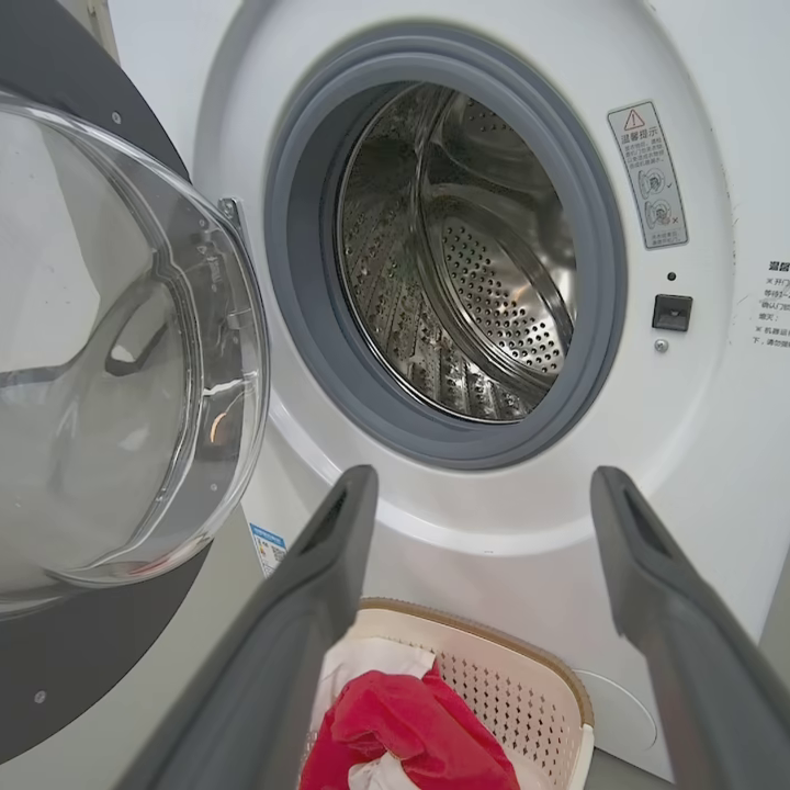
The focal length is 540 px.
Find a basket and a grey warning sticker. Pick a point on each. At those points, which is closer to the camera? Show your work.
Basket: at (523, 692), depth ≈ 54.5 cm
Grey warning sticker: at (635, 124), depth ≈ 31.8 cm
Comparison: 31.8 < 54.5
Closer to the camera: grey warning sticker
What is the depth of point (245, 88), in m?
0.46
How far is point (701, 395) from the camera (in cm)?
36.2
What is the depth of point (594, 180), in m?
0.34
